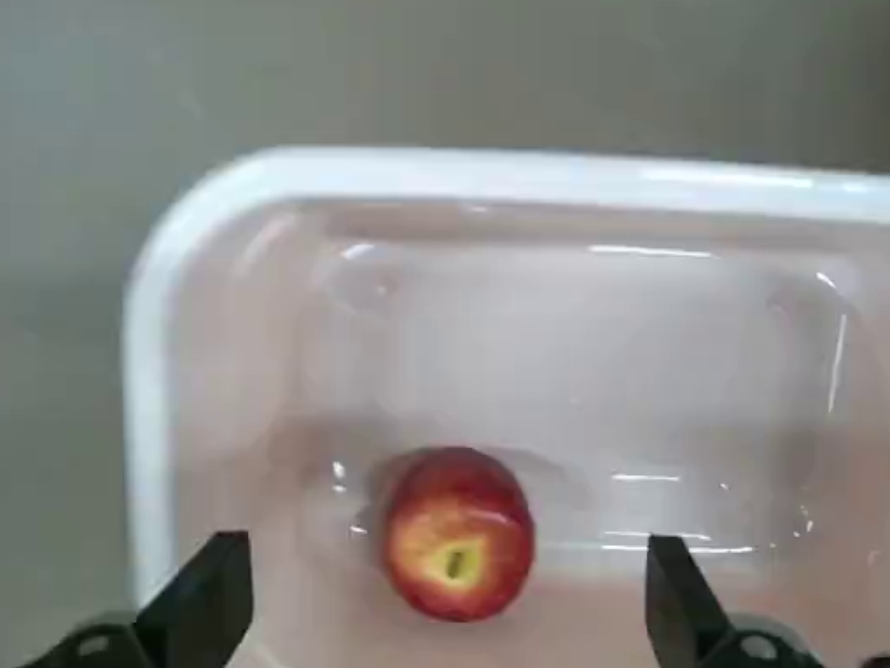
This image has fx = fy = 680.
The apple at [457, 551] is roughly 0.07 m across.
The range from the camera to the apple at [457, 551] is 0.30 m.
